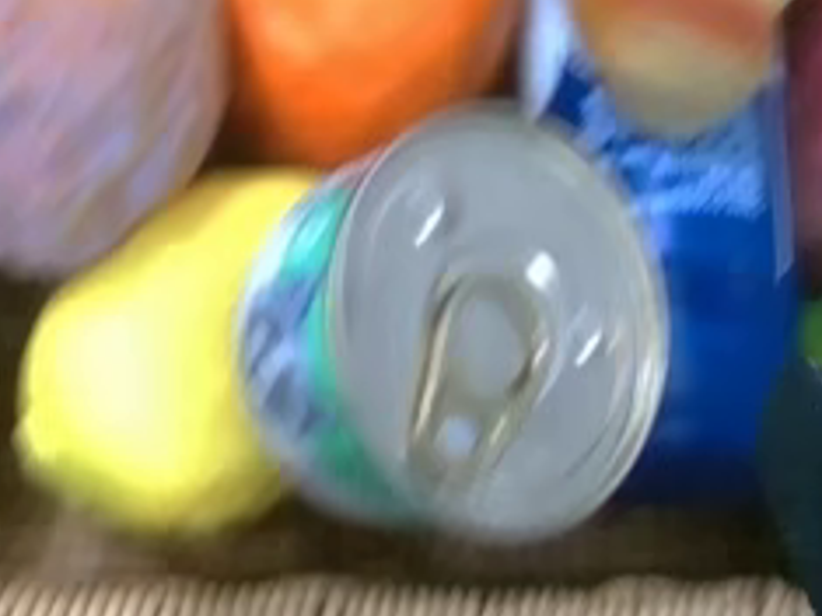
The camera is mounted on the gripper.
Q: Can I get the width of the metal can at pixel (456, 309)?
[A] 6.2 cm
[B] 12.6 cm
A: [A]
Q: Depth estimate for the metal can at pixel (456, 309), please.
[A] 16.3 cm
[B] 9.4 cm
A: [A]
